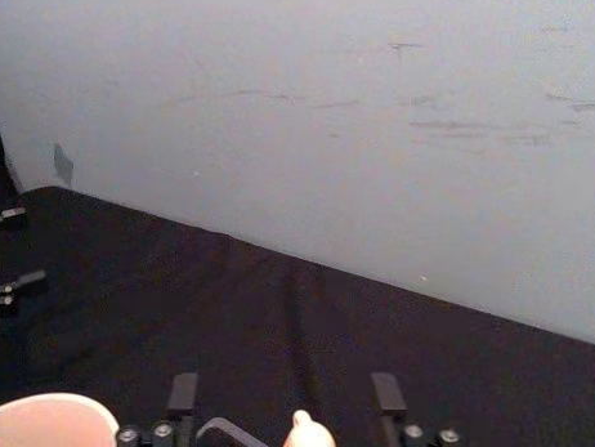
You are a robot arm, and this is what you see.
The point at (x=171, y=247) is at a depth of 59.9cm.
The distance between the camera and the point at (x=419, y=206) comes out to 43.8cm.
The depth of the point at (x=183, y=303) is 49.6cm.
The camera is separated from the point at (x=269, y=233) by 57.2cm.
